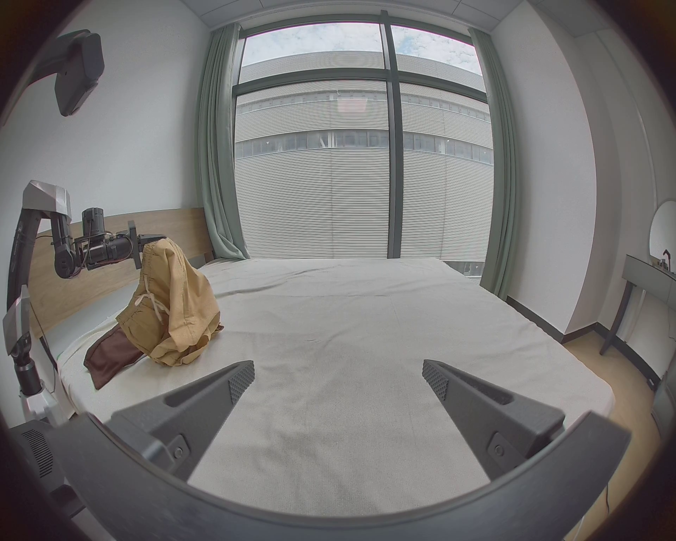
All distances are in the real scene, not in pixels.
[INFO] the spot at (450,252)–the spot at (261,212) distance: 5.6 ft
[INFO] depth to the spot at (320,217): 4.9 ft
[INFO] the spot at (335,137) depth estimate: 4.3 ft
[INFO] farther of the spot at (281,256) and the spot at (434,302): The spot at (281,256)
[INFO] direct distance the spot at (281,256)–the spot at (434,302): 4.2 ft
